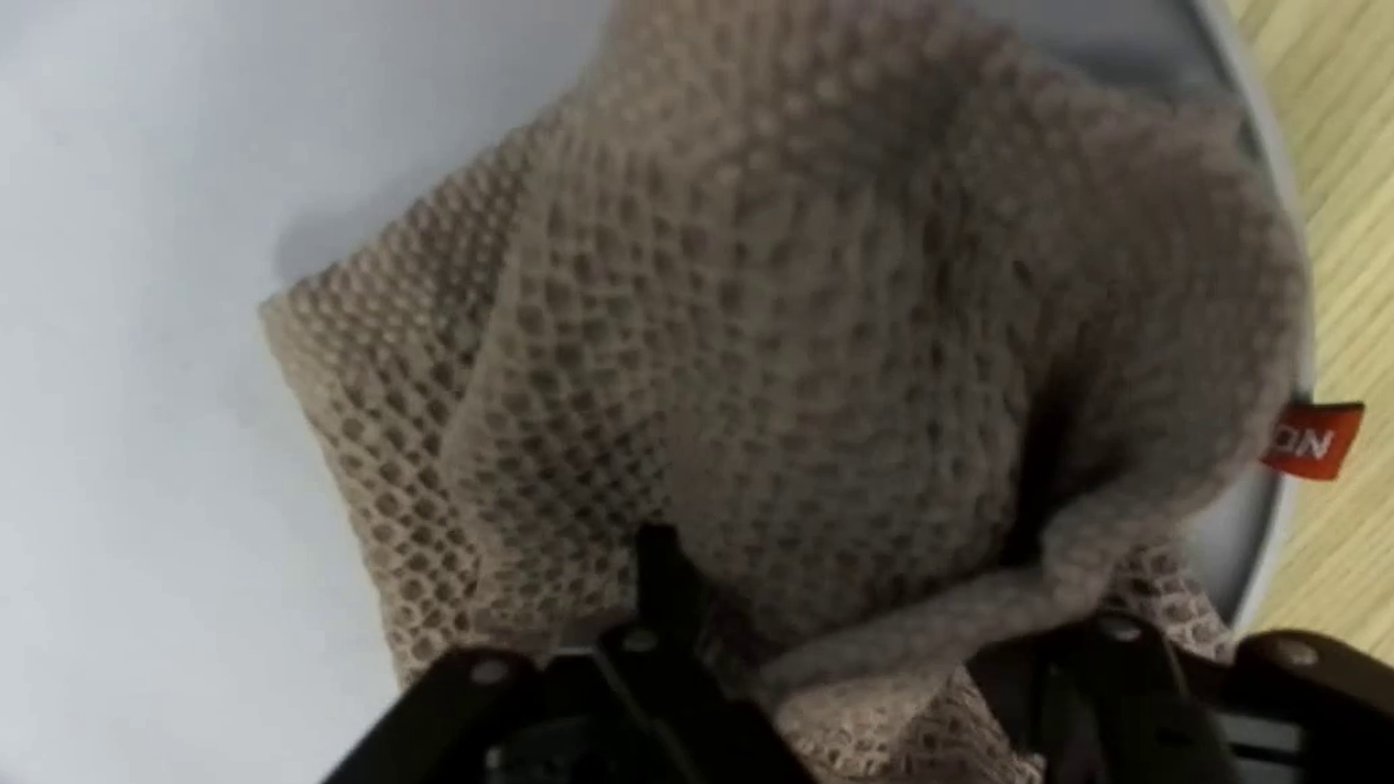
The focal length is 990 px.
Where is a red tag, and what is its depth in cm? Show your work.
Position in the image: (1314, 440)
Edge pixels: (1297, 477), (1326, 404)
Apparent size = sqrt((1326 - 1297)^2 + (477 - 404)^2) = 79 px
Physical size: about 1.2 cm
Distance from the camera = focal length * physical size / apparent size = 990 * 1.2 / 79 = 15.0 cm
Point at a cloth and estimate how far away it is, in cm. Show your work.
Position in the image: (821, 341)
Edge pixels: (344, 259), (1232, 476)
Apparent size = sqrt((1232 - 344)^2 + (476 - 259)^2) = 914 px
Physical size: about 12.6 cm
Distance from the camera = focal length * physical size / apparent size = 990 * 12.6 / 914 = 13.6 cm
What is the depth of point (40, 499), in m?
0.181
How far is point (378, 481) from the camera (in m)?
0.160
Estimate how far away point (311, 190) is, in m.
0.150
